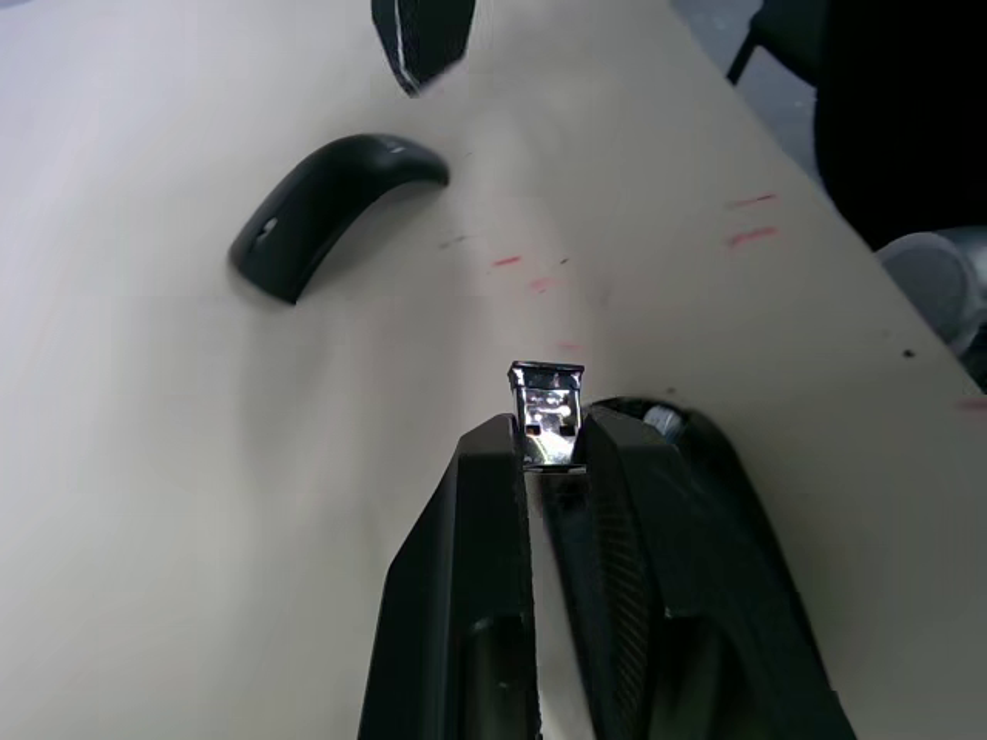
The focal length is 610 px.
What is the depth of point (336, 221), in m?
0.265
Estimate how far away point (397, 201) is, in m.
0.296
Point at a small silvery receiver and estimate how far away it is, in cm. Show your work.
Location: (546, 413)
Opposite edges: (541, 466), (547, 363)
Span in pixels = √((547 - 541)² + (466 - 363)²) = 103 px
Physical span ≈ 1.8 cm
Depth = focal length · physical span / span in pixels = 610 · 1.8 / 103 = 10.7 cm
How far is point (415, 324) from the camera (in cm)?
24.8
